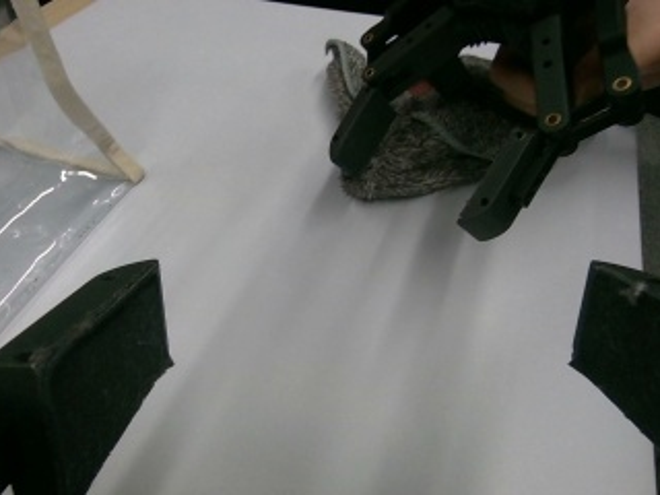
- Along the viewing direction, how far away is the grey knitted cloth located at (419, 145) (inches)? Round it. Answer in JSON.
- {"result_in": 10}
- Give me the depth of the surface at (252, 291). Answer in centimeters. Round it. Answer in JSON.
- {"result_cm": 23}
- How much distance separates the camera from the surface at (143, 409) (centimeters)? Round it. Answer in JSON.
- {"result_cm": 20}
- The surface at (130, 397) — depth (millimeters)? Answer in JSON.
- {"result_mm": 80}
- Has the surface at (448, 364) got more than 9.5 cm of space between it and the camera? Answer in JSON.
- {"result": true}
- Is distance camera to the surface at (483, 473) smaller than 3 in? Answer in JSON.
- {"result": false}
